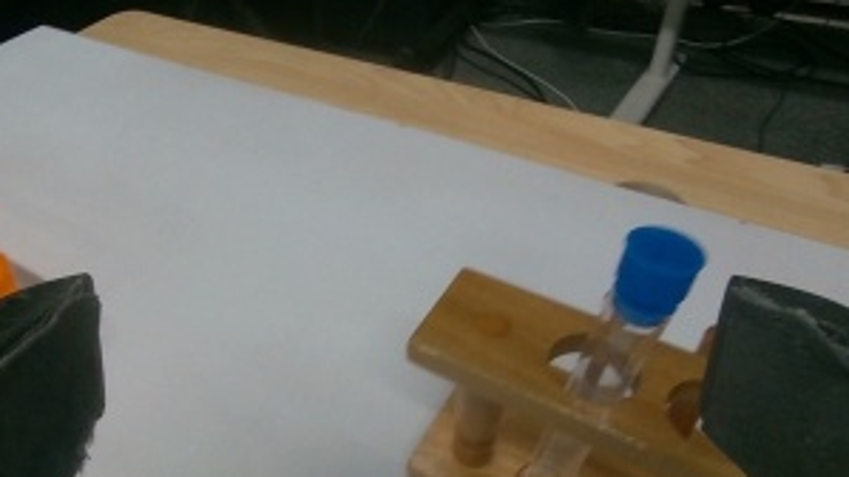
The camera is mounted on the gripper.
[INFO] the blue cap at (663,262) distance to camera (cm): 13
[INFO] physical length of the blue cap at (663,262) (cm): 2
